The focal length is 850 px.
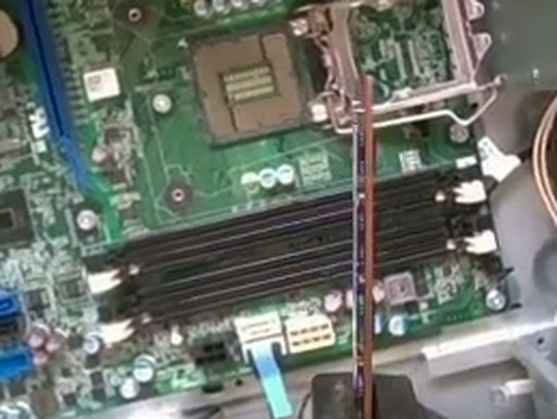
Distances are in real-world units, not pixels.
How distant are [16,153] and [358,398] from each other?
231mm

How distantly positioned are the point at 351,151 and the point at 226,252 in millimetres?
66

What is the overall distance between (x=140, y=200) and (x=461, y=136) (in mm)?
134

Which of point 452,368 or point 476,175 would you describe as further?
point 452,368

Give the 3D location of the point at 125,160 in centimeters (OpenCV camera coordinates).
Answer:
(-6.2, -2.0, 34.8)

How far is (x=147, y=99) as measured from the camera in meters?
0.345

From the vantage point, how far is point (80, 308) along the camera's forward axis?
35.5 cm

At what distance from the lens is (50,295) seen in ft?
1.164

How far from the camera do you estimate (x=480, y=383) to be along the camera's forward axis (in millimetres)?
375

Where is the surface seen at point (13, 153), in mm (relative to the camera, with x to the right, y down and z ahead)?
(-107, -23, 347)

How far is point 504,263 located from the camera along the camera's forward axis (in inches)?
14.37

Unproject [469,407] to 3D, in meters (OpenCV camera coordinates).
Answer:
(0.085, 0.087, 0.376)

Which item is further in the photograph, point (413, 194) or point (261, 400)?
point (261, 400)

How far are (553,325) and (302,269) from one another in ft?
0.367

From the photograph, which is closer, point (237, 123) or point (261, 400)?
point (237, 123)

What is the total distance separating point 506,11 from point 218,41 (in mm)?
114

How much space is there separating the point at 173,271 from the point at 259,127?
0.068 meters

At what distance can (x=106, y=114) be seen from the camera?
34.6cm

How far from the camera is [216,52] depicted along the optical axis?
1.120ft

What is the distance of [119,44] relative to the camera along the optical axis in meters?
0.342

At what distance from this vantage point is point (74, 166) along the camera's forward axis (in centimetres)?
34.5
